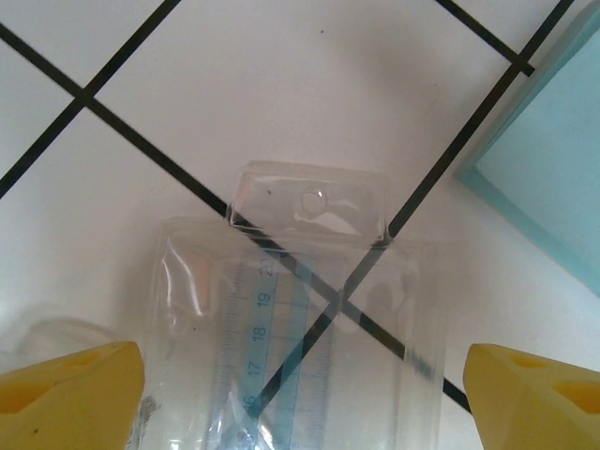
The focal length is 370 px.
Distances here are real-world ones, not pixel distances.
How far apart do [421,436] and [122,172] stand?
0.398 ft

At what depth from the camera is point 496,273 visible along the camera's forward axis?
11.8 centimetres

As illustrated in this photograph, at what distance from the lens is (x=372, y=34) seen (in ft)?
0.394

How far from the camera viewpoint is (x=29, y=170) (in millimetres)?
110

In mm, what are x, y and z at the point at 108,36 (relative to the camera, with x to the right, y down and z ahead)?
(-59, -59, 114)

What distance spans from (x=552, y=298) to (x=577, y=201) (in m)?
0.033

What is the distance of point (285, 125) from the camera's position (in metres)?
0.116

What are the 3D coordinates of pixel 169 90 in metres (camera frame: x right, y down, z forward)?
(-0.040, -0.042, 0.114)

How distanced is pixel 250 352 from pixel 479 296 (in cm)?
7.3

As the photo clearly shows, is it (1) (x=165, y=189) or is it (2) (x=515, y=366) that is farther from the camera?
(1) (x=165, y=189)

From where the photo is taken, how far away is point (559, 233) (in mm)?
120

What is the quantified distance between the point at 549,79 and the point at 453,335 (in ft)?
0.299

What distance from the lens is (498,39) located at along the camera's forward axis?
0.123 metres

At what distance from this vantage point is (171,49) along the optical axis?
115mm

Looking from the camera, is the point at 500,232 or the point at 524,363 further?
the point at 500,232

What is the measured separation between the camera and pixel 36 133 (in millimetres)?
111

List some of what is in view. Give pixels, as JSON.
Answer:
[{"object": "clear pouch", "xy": [309, 309]}]

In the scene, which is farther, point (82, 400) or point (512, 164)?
point (512, 164)
